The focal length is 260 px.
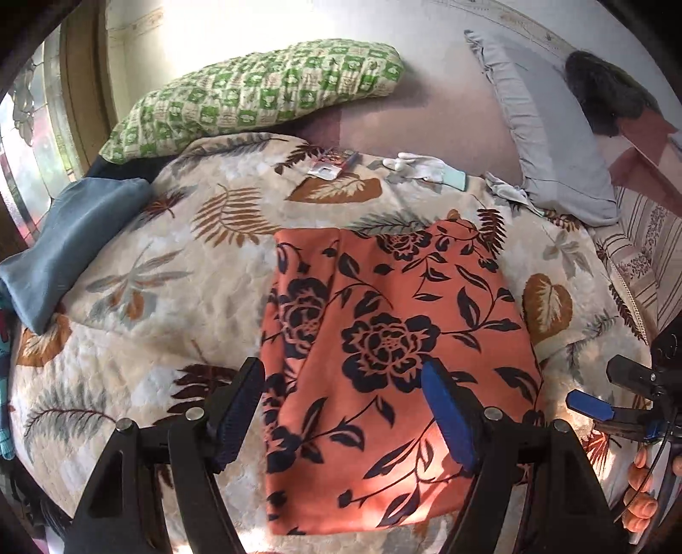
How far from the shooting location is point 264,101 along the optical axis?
0.380 meters

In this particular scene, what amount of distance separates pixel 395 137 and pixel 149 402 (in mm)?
608

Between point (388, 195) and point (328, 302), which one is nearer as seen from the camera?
point (328, 302)

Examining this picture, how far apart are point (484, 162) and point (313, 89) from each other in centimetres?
40.5

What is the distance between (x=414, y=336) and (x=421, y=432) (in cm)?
7.5

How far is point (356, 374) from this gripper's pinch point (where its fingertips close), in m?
0.049

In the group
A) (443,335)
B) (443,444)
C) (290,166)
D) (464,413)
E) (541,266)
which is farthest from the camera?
(290,166)

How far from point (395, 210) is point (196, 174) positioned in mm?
381

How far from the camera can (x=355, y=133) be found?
490mm

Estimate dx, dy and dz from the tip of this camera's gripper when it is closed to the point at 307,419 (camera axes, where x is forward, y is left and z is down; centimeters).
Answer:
(2.3, 2.1, 4.7)

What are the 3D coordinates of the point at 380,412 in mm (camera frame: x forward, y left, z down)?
(159, -27, 79)

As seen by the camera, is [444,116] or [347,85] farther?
[444,116]

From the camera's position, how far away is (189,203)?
0.364 meters

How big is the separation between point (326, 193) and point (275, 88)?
0.245 meters

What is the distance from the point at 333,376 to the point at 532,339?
0.875ft

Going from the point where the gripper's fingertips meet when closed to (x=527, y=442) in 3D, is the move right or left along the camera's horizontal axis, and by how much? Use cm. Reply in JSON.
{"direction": "right", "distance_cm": 6.0}

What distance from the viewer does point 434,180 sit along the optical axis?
1.517 ft

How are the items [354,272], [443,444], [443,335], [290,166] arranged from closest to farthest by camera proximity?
[443,444] → [443,335] → [354,272] → [290,166]

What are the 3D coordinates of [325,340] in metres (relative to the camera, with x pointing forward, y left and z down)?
(0.184, 0.011, 0.034)

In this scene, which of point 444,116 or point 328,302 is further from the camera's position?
point 444,116

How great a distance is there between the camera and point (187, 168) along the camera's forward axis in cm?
41.7

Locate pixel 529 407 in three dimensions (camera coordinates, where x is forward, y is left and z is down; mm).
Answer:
(152, -150, 91)

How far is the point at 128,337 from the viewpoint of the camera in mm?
202

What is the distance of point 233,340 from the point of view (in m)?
0.233

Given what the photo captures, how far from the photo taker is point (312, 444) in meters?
0.146

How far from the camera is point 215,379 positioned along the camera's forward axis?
19.9 cm

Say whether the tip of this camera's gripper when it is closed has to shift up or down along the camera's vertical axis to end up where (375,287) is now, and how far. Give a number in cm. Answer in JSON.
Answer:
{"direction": "up", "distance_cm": 3.9}
